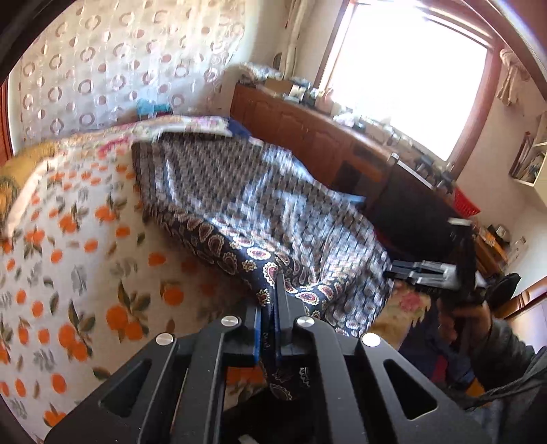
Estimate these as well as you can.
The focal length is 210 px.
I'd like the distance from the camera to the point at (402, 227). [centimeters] 76.6 cm
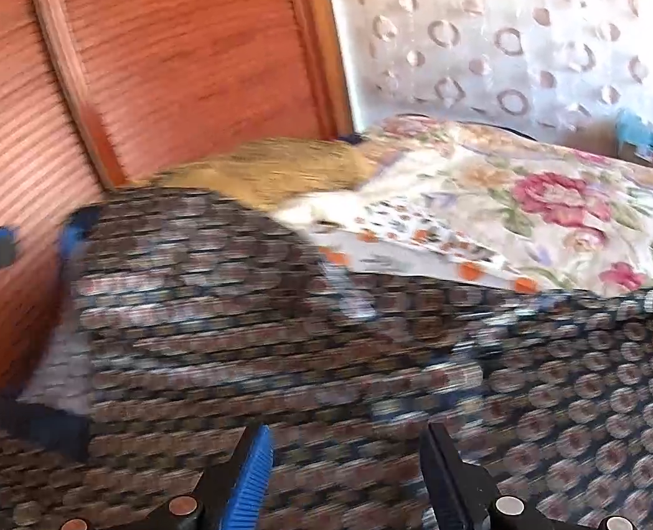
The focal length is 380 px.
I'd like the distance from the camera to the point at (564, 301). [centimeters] 24.1 cm
